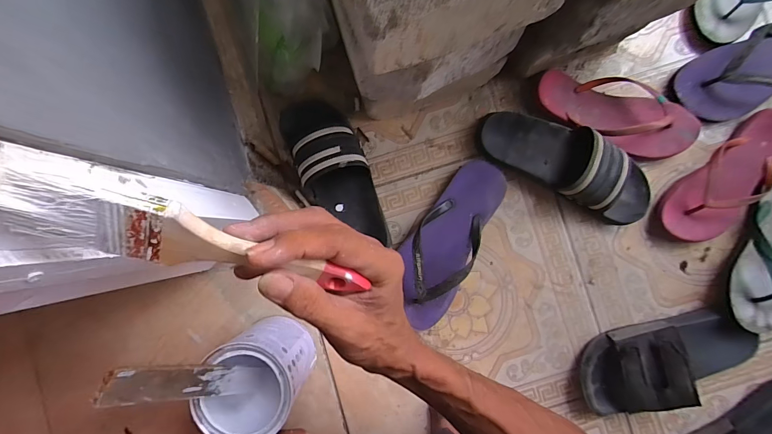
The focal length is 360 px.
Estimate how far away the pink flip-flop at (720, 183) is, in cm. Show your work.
Edges: (656, 216), (771, 112)
Actual size ≈ 23.6 cm
Size in pixels = √((771 − 656)² + (216 − 112)²) = 155 px
Depth = focal length × actual size / size in pixels = 360 × 23.6 / 155 = 54.8 cm
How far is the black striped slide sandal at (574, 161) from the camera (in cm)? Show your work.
Edges: (484, 117), (649, 207)
Actual size ≈ 27.4 cm
Size in pixels = √((649 − 484)² + (207 − 117)²) = 188 px
Depth = focal length × actual size / size in pixels = 360 × 27.4 / 188 = 52.5 cm
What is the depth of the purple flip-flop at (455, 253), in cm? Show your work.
Edges: (499, 169), (408, 320)
Actual size ≈ 26.0 cm
Size in pixels = √((499 − 408)² + (320 − 169)²) = 176 px
Depth = focal length × actual size / size in pixels = 360 × 26.0 / 176 = 53.2 cm
